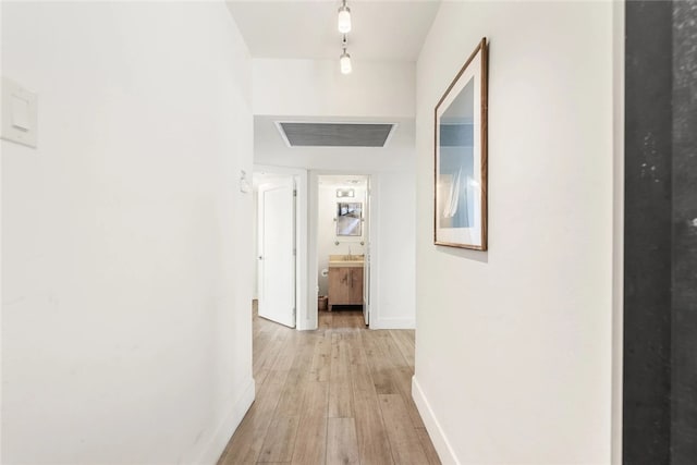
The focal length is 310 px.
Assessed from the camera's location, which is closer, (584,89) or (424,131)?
(584,89)

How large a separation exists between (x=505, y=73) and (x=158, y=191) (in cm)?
130

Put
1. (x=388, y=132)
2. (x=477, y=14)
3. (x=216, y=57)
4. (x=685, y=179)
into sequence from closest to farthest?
(x=685, y=179)
(x=477, y=14)
(x=216, y=57)
(x=388, y=132)

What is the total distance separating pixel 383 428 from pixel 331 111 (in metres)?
2.17

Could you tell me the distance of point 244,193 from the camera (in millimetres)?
2102

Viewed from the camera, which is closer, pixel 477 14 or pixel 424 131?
pixel 477 14

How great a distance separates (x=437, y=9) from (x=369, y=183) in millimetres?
2548

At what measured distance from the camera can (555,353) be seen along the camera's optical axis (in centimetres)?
80

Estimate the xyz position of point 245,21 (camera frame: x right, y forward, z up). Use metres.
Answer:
(-0.62, 1.86, 1.26)

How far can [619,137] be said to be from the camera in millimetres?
614

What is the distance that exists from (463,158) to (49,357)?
1515 mm

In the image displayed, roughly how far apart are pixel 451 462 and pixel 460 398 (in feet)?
1.14

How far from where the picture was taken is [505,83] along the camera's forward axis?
40.8 inches

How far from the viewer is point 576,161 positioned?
724 mm

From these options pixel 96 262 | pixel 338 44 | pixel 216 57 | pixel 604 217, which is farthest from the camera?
pixel 338 44

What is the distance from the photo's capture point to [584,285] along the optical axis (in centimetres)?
71

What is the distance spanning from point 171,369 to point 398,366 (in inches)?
85.7

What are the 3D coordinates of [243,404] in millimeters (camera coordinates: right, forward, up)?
(-696, 2062, -1140)

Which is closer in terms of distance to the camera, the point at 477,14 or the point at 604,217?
the point at 604,217

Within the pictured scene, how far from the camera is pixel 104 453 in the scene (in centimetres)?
92

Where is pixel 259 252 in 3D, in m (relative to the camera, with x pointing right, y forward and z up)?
(-1.30, 4.56, -0.29)

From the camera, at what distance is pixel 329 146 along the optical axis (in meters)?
3.20

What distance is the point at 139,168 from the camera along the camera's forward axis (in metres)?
1.07
